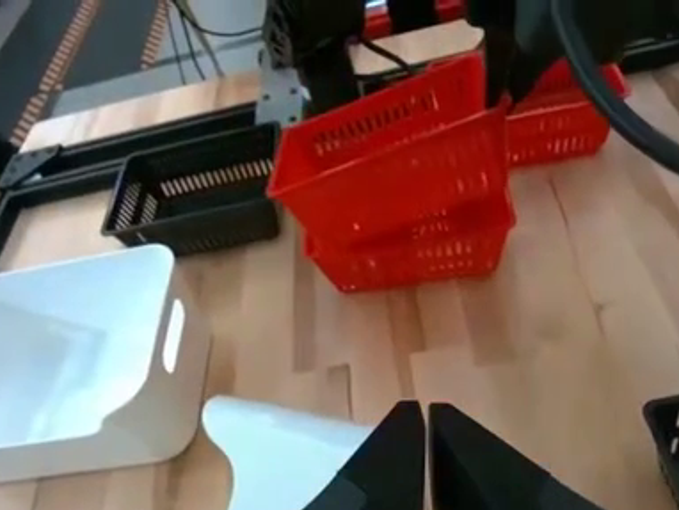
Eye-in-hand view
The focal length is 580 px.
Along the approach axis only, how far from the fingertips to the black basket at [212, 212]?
38.0 cm from the fingertips.
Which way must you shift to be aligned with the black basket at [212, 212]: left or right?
Hmm, left.
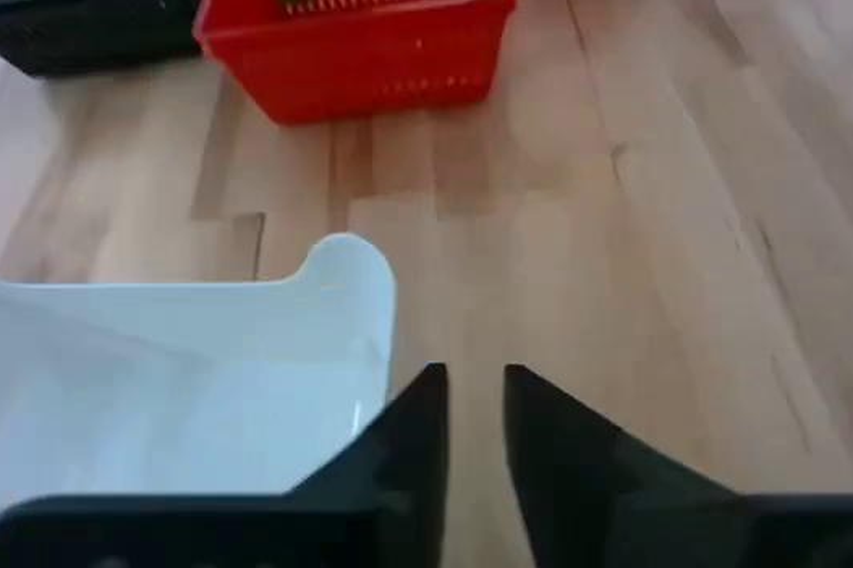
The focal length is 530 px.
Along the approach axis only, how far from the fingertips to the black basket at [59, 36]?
26.3 cm from the fingertips.
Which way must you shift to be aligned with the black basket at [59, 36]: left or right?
Hmm, left.
